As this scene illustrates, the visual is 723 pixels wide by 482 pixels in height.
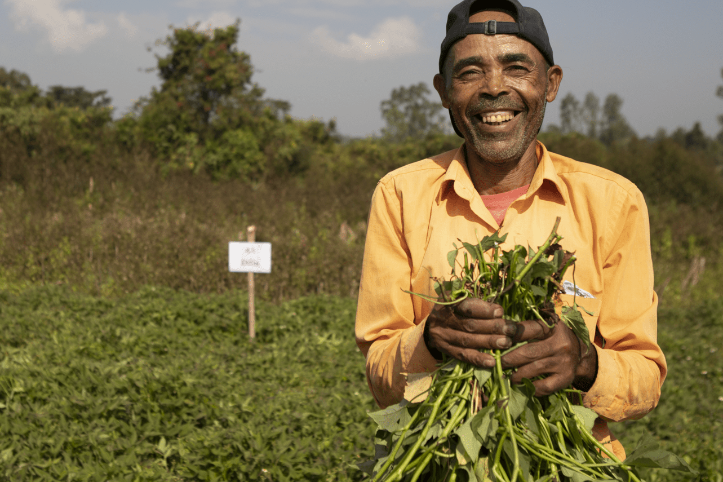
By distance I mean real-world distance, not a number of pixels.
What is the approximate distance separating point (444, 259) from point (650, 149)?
20788 millimetres

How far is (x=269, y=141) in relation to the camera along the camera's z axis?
16312 mm

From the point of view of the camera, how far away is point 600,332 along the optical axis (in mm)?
1722

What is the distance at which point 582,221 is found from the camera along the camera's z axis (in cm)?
171

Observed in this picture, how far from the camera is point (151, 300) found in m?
7.02

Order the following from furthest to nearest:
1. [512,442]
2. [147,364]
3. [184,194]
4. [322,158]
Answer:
[322,158]
[184,194]
[147,364]
[512,442]

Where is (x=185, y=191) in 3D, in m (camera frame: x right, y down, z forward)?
(-3.23, -0.90, 11.70)

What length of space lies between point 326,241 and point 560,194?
27.1 feet

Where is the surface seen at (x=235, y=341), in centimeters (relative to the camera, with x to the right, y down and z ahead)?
(-123, 97, 627)

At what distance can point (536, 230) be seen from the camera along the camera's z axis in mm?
1709

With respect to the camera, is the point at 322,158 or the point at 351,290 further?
the point at 322,158

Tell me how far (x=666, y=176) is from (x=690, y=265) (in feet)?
20.9

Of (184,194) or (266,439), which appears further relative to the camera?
(184,194)

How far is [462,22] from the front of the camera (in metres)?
1.67

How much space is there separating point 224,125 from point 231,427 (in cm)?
1243

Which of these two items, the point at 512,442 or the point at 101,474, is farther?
the point at 101,474

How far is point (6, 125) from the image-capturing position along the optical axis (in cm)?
1496

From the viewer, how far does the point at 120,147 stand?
13468 millimetres

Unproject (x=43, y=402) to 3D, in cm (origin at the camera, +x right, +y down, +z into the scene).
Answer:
(-218, 110, 432)

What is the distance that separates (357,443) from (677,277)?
10.4 metres

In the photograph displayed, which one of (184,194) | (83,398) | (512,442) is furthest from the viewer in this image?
(184,194)

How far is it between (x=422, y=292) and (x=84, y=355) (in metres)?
4.39

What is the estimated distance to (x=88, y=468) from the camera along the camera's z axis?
3420mm
